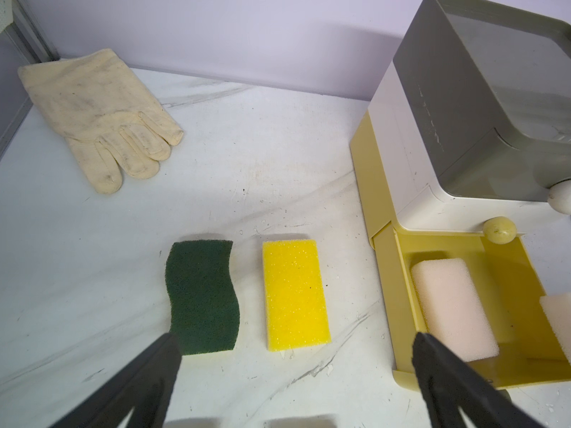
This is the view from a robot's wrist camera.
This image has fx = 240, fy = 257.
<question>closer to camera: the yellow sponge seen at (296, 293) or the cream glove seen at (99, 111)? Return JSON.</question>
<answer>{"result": "yellow sponge"}</answer>
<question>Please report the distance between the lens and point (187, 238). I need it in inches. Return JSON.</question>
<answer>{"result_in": 12.2}</answer>
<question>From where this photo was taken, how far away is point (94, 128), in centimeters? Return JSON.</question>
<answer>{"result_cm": 34.9}</answer>
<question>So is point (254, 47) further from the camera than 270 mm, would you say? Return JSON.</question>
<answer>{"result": true}</answer>
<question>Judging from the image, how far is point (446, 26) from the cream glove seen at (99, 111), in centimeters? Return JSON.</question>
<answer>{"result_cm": 44.4}</answer>
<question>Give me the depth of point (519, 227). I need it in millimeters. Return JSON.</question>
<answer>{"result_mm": 282}</answer>
